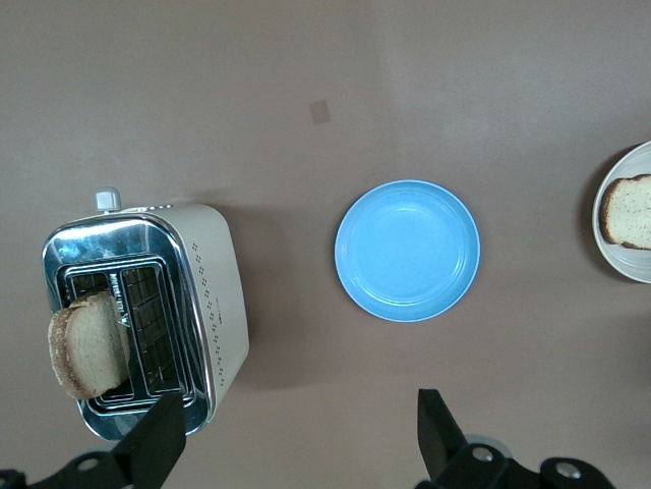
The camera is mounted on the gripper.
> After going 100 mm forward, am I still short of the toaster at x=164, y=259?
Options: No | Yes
Yes
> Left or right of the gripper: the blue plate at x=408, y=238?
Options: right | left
right
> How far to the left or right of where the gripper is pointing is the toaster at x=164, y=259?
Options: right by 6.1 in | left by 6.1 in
left by 6.1 in
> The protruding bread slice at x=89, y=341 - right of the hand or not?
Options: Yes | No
No
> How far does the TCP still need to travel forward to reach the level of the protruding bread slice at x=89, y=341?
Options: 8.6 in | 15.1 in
8.6 in
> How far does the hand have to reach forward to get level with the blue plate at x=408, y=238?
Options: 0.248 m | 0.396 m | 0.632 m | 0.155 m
0.396 m
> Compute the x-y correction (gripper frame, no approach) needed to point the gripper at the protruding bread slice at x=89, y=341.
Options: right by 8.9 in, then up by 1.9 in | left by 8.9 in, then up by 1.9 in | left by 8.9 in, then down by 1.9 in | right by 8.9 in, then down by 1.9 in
left by 8.9 in, then down by 1.9 in
